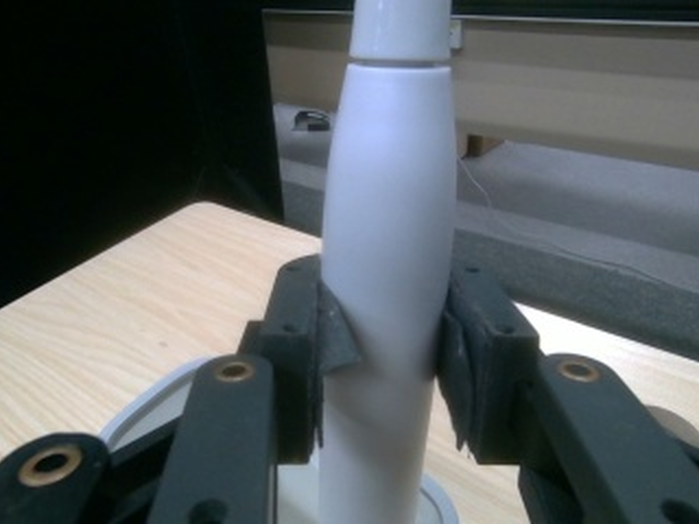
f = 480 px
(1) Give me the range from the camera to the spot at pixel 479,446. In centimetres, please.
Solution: 7.8
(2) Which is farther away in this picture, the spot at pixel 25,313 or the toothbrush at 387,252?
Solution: spot at pixel 25,313
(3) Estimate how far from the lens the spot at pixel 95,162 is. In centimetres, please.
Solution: 99.4
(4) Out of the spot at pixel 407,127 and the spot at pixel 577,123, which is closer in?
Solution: spot at pixel 407,127
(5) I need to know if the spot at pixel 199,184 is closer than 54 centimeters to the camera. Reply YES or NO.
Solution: NO
